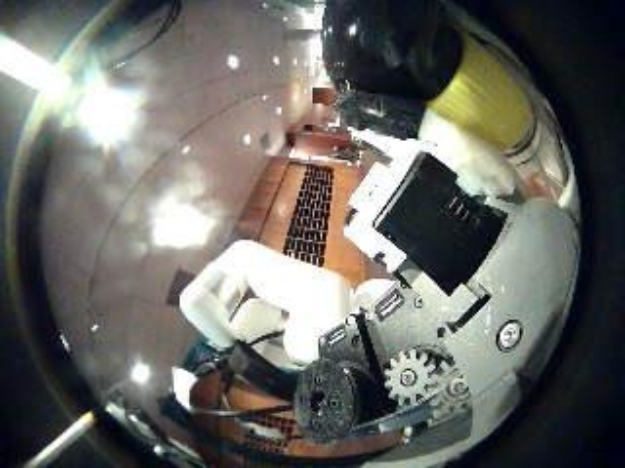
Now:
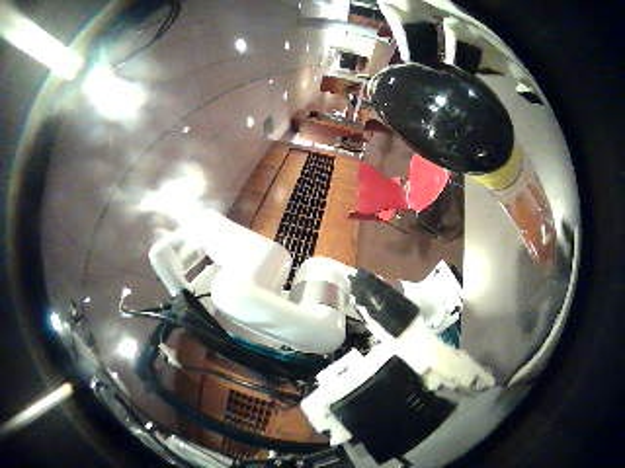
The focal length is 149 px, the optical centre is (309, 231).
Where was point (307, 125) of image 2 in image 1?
[303, 138]
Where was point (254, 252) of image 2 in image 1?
[325, 288]
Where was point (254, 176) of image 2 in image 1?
[256, 192]
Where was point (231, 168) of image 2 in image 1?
[232, 186]
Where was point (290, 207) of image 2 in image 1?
[294, 221]
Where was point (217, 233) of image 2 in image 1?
[269, 268]
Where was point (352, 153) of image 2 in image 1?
[350, 162]
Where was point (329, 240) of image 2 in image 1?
[336, 251]
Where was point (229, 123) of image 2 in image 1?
[227, 141]
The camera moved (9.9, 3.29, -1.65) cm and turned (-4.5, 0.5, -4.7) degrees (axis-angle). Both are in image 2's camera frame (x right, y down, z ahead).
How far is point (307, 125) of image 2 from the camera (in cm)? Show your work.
Match in image 1: (303, 138)
Lens distortion: too large to triangulate
Depth ≈ 449.4 cm
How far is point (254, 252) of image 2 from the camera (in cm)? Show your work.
Match in image 1: (325, 288)
Lens distortion: small
Corrected for the turn = (325, 288) rotated by (4.5, -0.5, 4.7) degrees = (319, 276)
Disparity in x = 319 − 254 = 65 px
Pixels from centre = 319 − 309 = 10 px
Depth = (focal length × move right − pixels from centre × move ahead) / disparity = (149 × 9.9 − 10 × (-1.65)) / 65 = (1475.1 − (-16.5)) / 65 = 1491.6 / 65 = 22.9 cm
